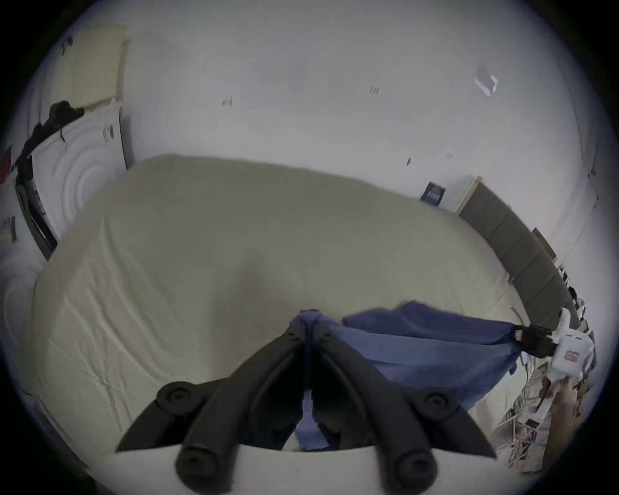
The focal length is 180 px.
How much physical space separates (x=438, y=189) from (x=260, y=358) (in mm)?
1342

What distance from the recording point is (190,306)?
26.4 centimetres

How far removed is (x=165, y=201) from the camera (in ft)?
1.41

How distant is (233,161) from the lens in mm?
743

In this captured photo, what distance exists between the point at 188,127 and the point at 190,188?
1.548 feet

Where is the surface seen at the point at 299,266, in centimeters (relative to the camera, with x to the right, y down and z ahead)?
(-2.3, 3.8, 39.1)

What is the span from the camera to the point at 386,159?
85.1 cm

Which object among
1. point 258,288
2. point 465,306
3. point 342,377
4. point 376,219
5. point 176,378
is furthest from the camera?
point 376,219

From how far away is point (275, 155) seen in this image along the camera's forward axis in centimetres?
81.4

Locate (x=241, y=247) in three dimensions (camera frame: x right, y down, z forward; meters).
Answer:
(-0.150, -0.003, 0.387)

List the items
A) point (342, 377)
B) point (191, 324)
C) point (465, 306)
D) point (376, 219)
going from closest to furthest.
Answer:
point (342, 377)
point (191, 324)
point (465, 306)
point (376, 219)

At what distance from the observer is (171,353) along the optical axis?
0.20 metres

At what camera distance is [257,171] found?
0.69 metres

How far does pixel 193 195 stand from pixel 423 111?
1.10 meters

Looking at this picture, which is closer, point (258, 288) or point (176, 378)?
point (176, 378)

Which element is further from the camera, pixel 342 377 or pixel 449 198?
pixel 449 198

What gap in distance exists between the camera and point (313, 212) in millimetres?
553

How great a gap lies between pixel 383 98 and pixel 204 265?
0.97 meters

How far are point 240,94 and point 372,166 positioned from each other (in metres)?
0.75

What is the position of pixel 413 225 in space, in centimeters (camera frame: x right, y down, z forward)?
(43.2, -9.7, 68.2)

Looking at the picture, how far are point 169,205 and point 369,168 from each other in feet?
3.01

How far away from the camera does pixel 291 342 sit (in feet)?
0.28

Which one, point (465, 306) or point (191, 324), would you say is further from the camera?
point (465, 306)
